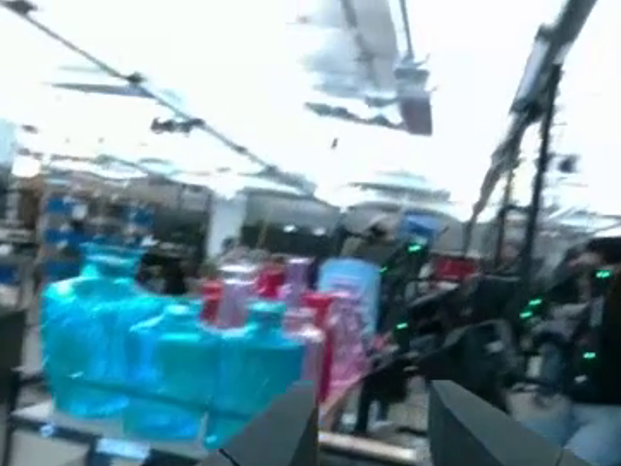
[request] The blue vase at (176, 346), left of the hand or right of it? Reply in plain English.
[reply] Pretty sure it's left.
[request] What depth would a depth sensor at the camera report for the blue vase at (176, 346)? Measure in meters. Reply in plain English.
[reply] The camera is 0.390 metres from the blue vase at (176, 346).
